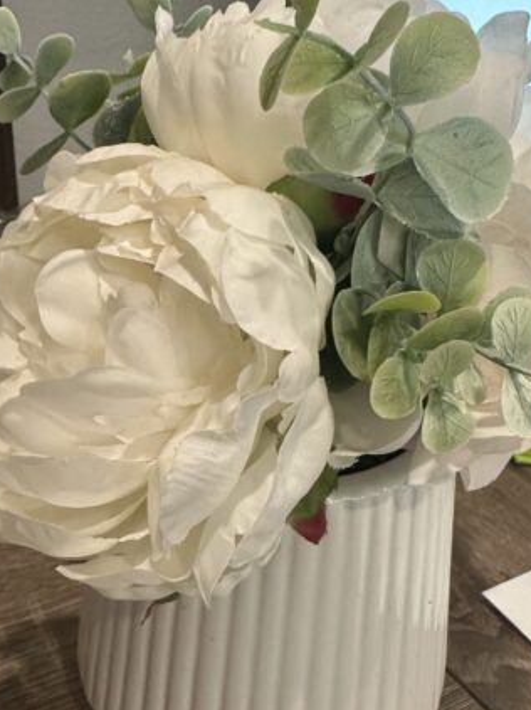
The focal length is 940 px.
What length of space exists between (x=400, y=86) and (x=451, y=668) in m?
0.35

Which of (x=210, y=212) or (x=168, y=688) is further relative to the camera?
(x=168, y=688)

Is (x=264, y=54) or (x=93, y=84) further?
(x=93, y=84)

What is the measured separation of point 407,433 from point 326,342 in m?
0.04

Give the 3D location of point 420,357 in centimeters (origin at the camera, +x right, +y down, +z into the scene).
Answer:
(5, 0, 27)

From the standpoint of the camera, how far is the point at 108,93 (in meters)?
0.37

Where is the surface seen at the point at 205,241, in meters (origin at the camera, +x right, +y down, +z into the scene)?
(-0.02, -0.03, 0.26)

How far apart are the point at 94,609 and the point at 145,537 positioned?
158mm

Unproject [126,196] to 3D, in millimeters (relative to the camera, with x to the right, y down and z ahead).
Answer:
(-41, -46, 283)

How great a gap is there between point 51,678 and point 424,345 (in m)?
0.31

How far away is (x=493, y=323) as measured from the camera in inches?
10.3

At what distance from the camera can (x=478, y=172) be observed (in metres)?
0.26

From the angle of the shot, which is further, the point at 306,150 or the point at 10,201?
the point at 10,201

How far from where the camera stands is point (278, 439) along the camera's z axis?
10.6 inches

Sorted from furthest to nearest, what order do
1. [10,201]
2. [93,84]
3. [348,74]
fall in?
[10,201] → [93,84] → [348,74]

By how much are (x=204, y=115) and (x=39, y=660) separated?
320mm

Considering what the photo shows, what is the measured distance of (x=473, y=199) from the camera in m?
0.25

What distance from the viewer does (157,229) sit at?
0.27 m

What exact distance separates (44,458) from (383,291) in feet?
0.37

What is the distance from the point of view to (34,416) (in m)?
0.27

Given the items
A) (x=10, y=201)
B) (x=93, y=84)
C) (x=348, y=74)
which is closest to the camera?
(x=348, y=74)

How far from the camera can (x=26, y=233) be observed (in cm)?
30

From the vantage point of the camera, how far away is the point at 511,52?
0.92 ft
